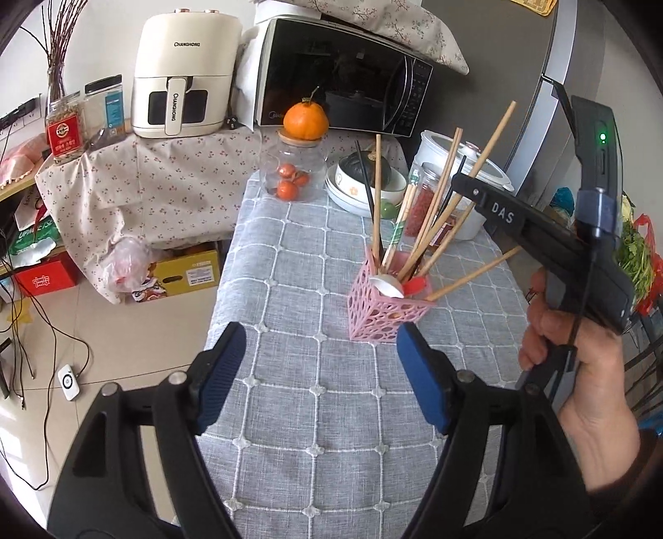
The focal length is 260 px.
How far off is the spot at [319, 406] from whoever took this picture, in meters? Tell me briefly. Roughly 0.237 m from the viewpoint.
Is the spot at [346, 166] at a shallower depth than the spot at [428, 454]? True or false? false
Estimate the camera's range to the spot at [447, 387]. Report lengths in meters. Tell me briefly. Depth: 0.066 m.
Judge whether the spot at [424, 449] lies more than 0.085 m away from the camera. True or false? true
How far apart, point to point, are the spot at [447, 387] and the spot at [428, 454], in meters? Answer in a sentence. That's roughly 0.239 m.
